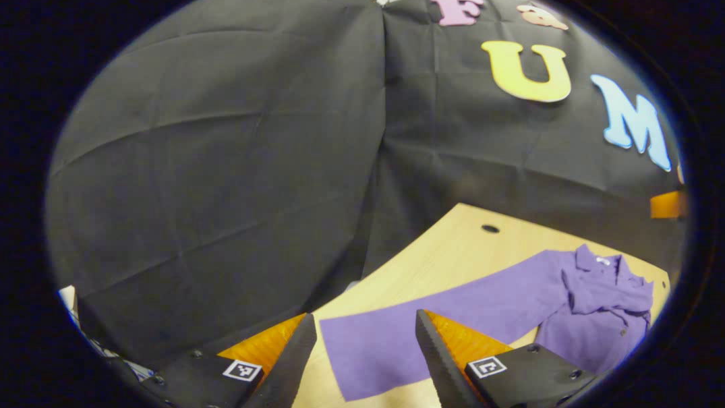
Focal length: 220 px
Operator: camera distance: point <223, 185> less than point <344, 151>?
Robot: Yes.
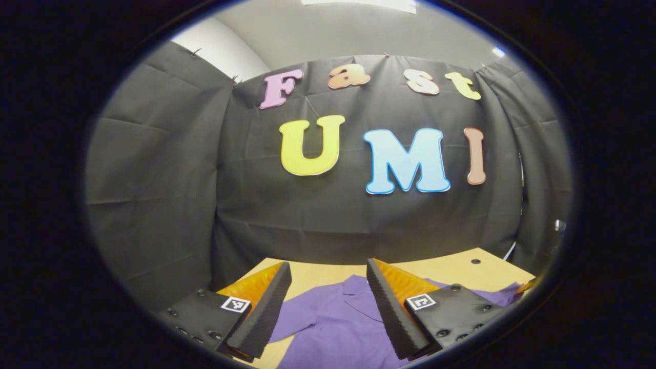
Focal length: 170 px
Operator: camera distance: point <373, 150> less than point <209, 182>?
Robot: Yes.
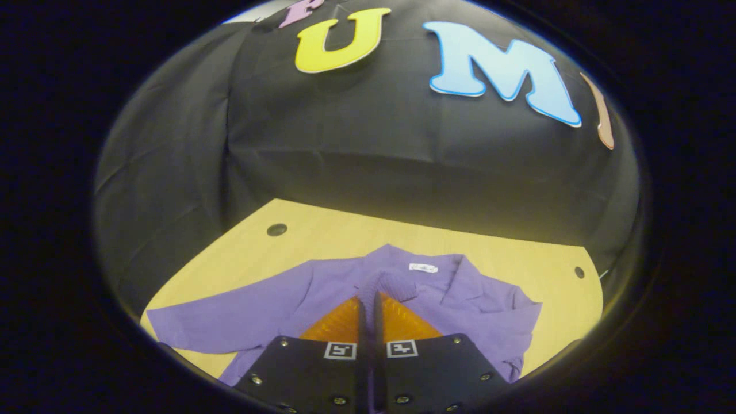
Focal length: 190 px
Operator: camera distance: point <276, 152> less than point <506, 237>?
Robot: No.
